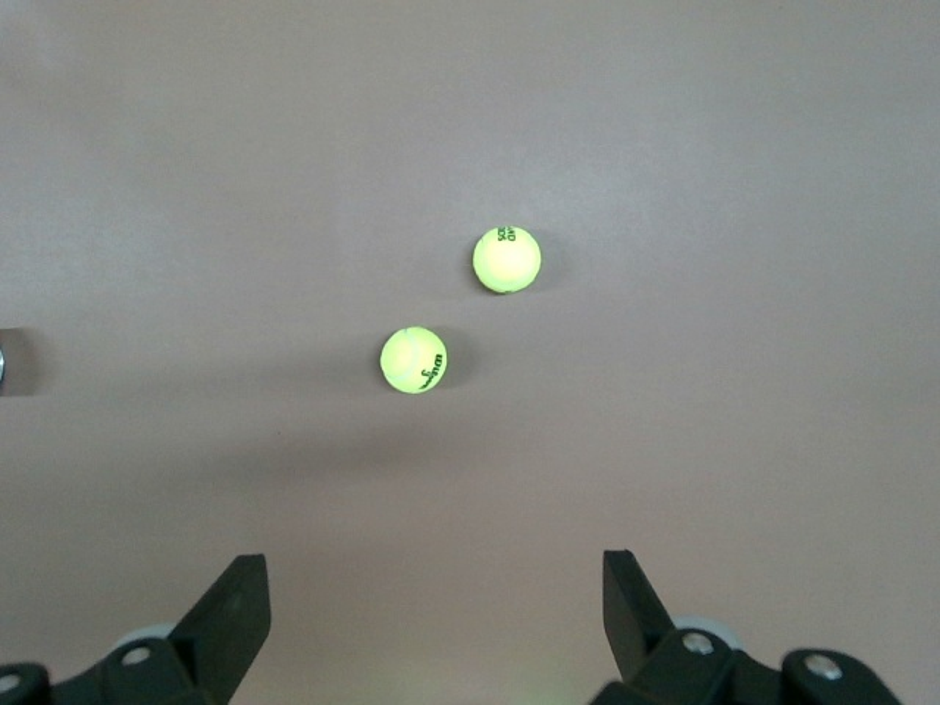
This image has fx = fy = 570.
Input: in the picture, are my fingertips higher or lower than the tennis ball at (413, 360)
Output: Lower.
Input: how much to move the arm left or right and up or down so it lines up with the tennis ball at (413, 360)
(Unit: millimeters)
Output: 45 millimetres left / 8 millimetres up.
